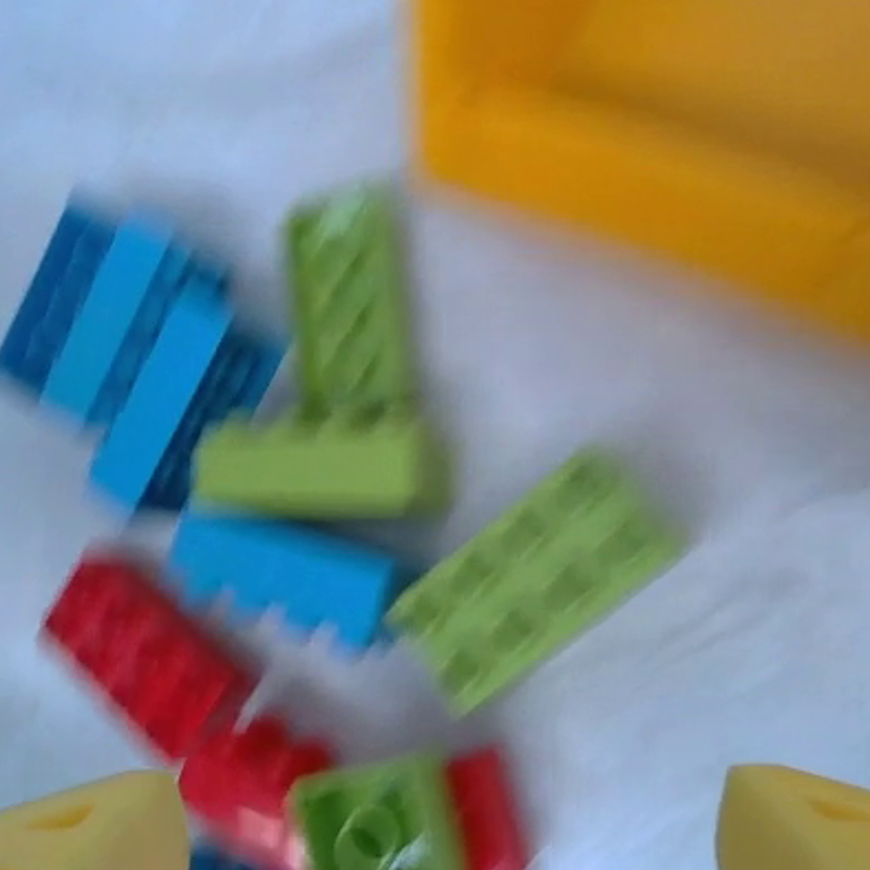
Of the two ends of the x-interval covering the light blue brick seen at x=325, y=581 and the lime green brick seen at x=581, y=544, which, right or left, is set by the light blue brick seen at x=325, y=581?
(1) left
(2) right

1

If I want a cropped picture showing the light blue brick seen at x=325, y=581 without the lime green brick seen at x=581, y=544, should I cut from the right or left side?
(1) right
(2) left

1

